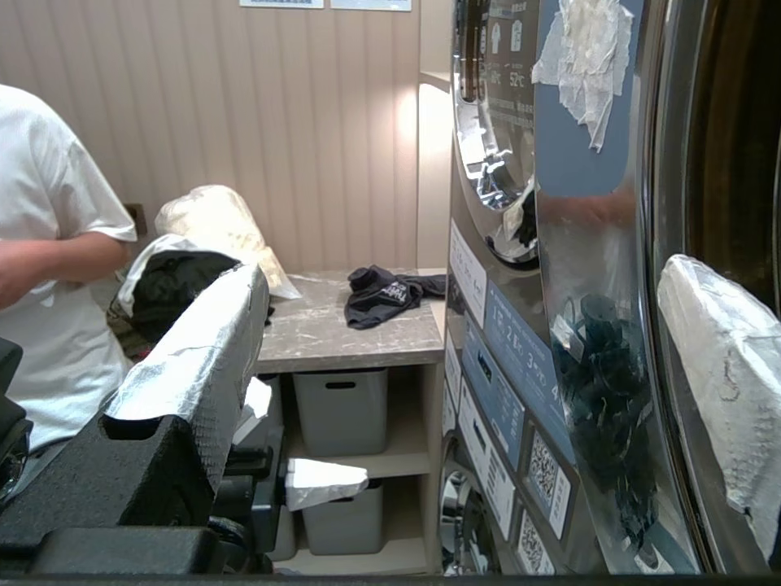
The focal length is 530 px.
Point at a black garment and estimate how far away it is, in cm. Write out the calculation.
Position in the image: (181, 271)
Opposite edges: (130, 322), (203, 252)
Span in the image = sqrt((203 - 130)^2 + (322 - 252)^2) = 101 px
Real span ≈ 21.6 cm
Depth = focal length * real span / span in the image = 530 * 21.6 / 101 = 113.3 cm
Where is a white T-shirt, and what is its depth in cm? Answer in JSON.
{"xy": [48, 204], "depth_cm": 79.6}
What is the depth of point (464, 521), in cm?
109.4
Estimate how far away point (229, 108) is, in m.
1.379
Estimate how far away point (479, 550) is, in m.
0.971
